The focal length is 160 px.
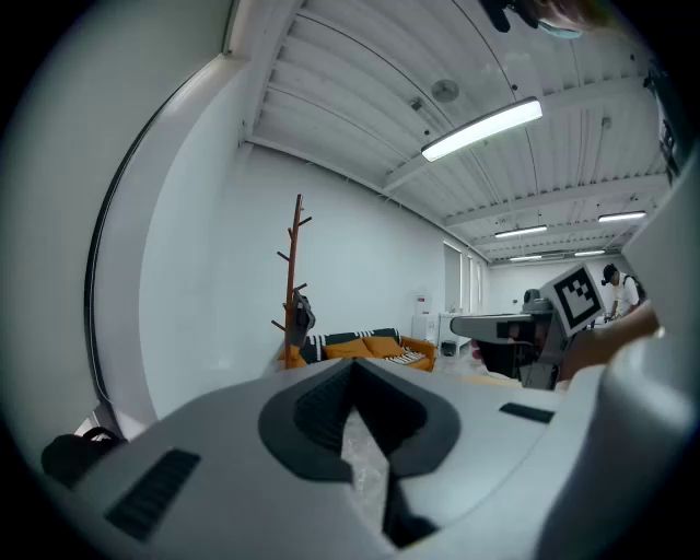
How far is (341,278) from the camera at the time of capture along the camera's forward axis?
77.09 inches

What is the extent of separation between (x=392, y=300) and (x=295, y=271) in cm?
144.2

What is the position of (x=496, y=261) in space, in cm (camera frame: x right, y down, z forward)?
(517.8, -65.0, 476.7)

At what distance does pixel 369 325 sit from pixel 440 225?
8.286 ft

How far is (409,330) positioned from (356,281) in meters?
1.341

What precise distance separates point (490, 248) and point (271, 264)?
19.622 ft

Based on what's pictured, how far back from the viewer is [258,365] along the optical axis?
1.402 meters

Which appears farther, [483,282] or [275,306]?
[483,282]

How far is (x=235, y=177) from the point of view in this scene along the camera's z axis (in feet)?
4.229

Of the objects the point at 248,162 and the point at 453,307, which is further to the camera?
the point at 453,307

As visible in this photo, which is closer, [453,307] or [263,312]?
[263,312]

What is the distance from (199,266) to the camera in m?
0.964

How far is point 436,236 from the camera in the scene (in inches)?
127.23

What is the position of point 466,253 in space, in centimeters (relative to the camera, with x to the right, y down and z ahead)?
(343.4, -80.1, 429.6)

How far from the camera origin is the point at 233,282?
52.57 inches

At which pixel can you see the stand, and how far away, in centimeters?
(292, 287), 86.5 centimeters

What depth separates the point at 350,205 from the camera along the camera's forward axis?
2069mm

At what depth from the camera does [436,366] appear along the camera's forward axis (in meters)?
2.311
